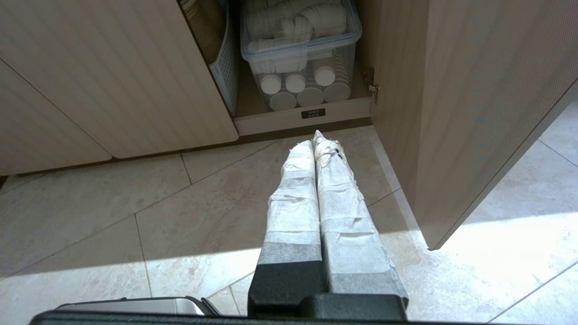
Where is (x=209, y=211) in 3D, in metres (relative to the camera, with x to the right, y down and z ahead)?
(-0.234, 0.137, 0.844)

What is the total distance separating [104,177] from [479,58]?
1086 millimetres

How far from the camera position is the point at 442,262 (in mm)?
664

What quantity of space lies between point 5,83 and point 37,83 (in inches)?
2.70

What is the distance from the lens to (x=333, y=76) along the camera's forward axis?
31.39 inches

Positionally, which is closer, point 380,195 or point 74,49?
point 74,49

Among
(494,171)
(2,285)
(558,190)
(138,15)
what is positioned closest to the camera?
(494,171)

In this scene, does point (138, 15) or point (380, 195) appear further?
point (380, 195)

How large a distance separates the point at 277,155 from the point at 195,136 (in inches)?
10.10

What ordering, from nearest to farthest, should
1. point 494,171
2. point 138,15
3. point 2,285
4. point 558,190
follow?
point 494,171, point 138,15, point 558,190, point 2,285

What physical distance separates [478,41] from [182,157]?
0.875 metres

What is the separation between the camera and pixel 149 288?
0.744 metres

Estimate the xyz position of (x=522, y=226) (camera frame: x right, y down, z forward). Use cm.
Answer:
(55.9, 15.0, 67.9)

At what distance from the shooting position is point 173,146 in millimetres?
915

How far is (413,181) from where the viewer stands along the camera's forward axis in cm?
63.9

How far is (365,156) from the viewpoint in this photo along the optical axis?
0.864 m

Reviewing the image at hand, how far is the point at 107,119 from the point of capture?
2.609 ft

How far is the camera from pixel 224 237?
0.790 m

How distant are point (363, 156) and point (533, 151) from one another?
460 mm

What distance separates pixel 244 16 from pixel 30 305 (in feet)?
3.245

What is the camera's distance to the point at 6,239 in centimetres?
89.6

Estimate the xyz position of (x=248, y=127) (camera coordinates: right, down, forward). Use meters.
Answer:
(-0.128, -0.114, 0.897)

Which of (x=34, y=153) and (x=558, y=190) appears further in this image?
(x=34, y=153)
